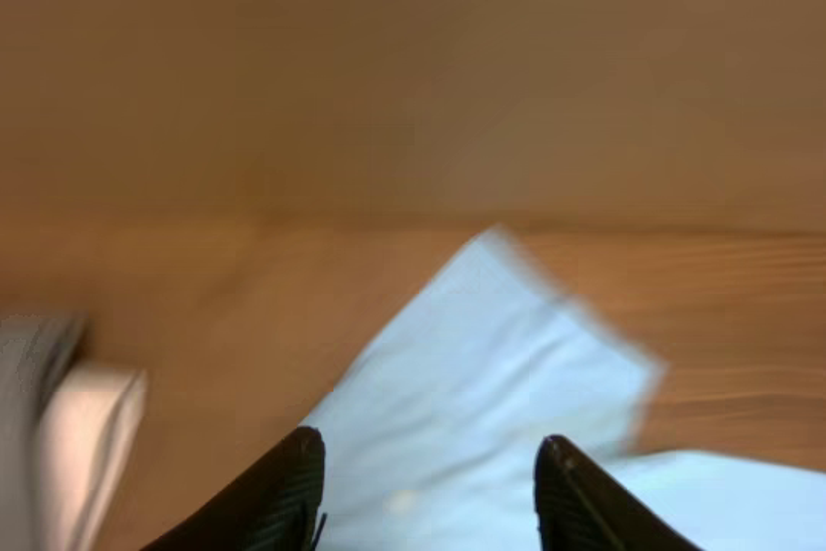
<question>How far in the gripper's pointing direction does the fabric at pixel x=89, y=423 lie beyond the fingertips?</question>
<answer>0.180 meters more.</answer>
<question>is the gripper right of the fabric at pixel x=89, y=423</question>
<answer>Yes.</answer>
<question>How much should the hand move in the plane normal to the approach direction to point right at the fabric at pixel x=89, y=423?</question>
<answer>It's 0.229 meters to the left and 0.160 meters down in the gripper's frame.</answer>
